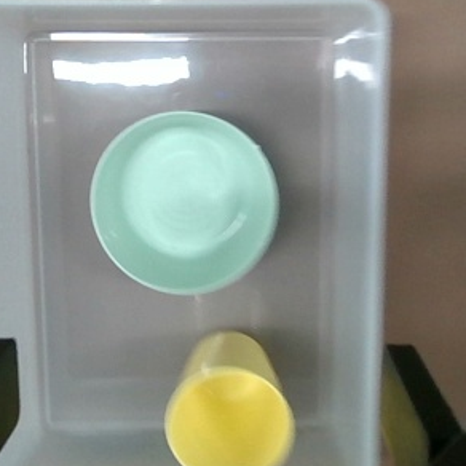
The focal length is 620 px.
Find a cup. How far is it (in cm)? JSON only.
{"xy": [229, 417], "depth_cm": 42.4}
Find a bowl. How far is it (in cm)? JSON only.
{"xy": [184, 201], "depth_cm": 45.2}
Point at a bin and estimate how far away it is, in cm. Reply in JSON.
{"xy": [165, 10], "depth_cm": 36.0}
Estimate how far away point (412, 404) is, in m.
0.123
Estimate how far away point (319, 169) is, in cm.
45.3
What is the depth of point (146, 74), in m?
0.443
